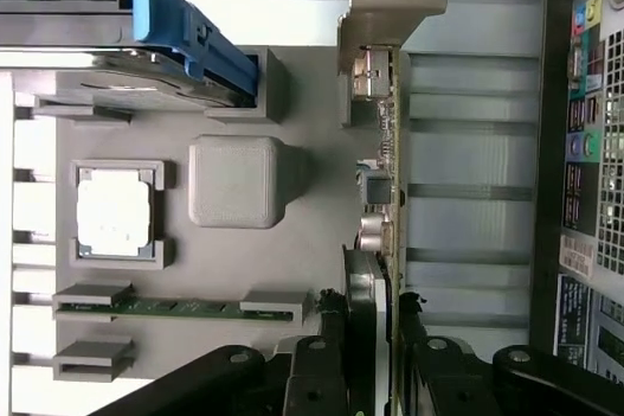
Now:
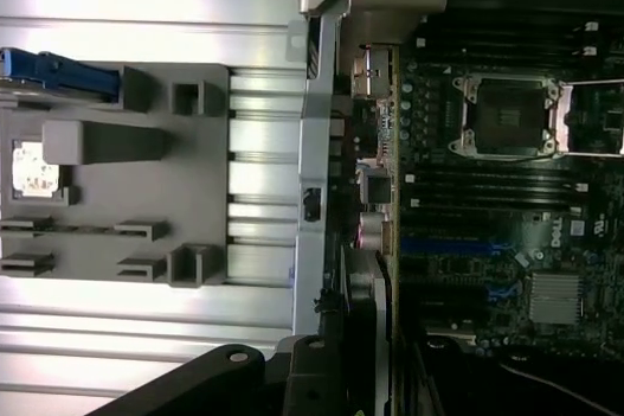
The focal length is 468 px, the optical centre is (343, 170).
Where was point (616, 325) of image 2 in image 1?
out of view
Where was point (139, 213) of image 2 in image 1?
[268, 279]
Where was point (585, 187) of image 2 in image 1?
out of view
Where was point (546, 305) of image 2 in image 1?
out of view
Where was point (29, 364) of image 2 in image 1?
out of view
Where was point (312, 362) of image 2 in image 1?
on the gripper
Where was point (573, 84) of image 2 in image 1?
out of view
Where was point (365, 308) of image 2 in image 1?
on the gripper
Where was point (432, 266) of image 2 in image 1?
out of view
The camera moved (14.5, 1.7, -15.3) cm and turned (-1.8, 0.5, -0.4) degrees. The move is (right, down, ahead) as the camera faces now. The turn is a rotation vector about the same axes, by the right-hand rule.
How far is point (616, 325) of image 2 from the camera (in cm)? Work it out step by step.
In image 1: out of view, so can't triangulate
Estimated depth: about 42.1 cm
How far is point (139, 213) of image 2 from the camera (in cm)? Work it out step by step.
In image 1: (268, 279)
Lens distortion: small
With the camera's turn undone = (268, 279) rotated by (1.8, -0.5, 0.4) degrees = (264, 263)
Disparity in x = 264 - 139 = 125 px
Pixels from centre = 264 - 343 = -79 px
Depth = (focal length * move right - pixels from centre * move ahead) / disparity = (468 * 14.5 - (-79) * (-15.3)) / 125 = (6786 - 1208.7) / 125 = 5577.3 / 125 = 44.6 cm
